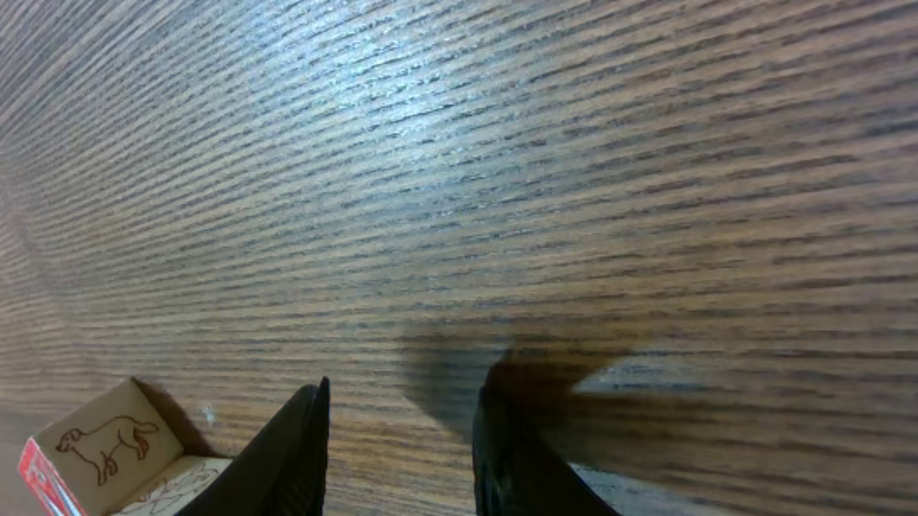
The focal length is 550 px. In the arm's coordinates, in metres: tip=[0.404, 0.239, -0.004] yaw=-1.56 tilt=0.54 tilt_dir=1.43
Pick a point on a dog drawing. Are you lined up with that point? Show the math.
Dog drawing: at (95, 442)
Where the gripper would land: (425, 384)
Error right in the image ≈ -0.094 m
Error up in the image ≈ -0.046 m
Image right, in the arm's axes = (cos(yaw), sin(yaw)) = (cos(-1.56), sin(-1.56)) = (0.011, -1.000)
Image up, in the arm's axes = (-sin(yaw), cos(yaw)) = (1.000, 0.011)
Move = error right * image right + error up * image up = -0.094 * (0.011, -1.000) + (-0.046) * (1.000, 0.011) = (-0.047, 0.093) m
New position = tip + move = (0.404, 0.239) + (-0.047, 0.093) = (0.357, 0.332) m
Distance to move = sqrt((-0.047)^2 + 0.093^2) = 0.104 m
Lined up (within 0.02 m)? 0.104 >= 0.02, so no
